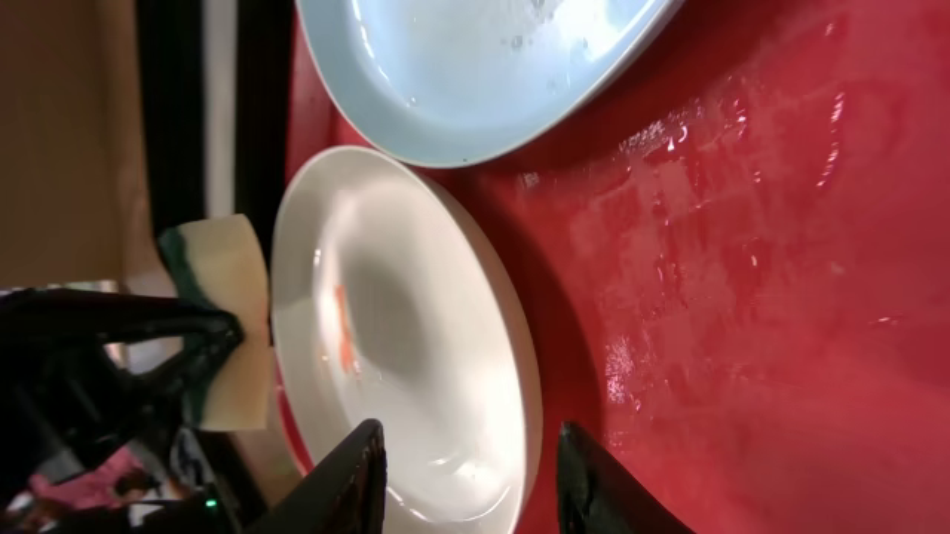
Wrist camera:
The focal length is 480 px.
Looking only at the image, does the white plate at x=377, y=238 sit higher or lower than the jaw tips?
Higher
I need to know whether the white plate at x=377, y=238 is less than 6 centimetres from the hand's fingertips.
No
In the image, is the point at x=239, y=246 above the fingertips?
Yes
